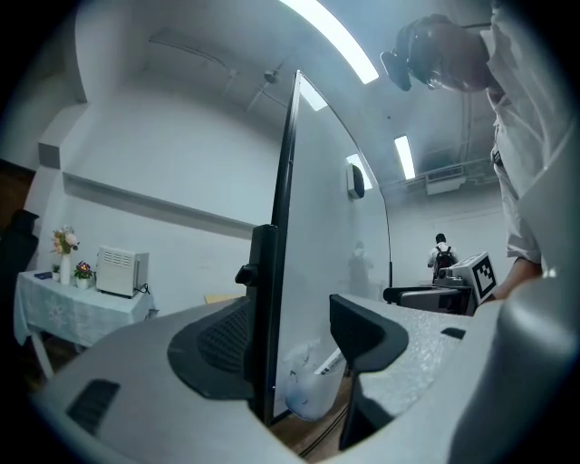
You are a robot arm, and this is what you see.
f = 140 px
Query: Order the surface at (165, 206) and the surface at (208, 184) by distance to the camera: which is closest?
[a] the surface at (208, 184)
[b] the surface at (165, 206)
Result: [b] the surface at (165, 206)
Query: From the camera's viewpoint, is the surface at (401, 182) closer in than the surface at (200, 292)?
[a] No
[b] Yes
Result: [a] No
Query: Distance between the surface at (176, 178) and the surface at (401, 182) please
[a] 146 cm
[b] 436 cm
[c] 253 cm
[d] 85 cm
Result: [b] 436 cm
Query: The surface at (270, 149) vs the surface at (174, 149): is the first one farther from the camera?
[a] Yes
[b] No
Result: [a] Yes
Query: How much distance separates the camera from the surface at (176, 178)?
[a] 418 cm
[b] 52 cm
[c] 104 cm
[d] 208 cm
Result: [c] 104 cm
